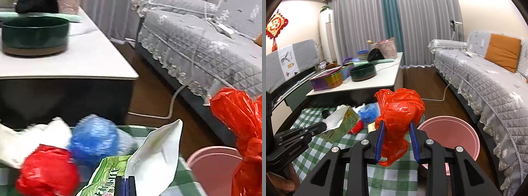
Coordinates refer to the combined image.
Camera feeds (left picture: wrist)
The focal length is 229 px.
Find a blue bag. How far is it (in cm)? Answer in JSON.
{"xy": [94, 140], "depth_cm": 28.6}
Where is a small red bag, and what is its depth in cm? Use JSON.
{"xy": [47, 172], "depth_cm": 25.6}
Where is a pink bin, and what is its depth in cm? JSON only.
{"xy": [214, 177], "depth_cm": 50.8}
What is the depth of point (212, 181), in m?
0.515
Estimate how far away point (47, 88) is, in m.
0.337
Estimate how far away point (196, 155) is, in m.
0.441
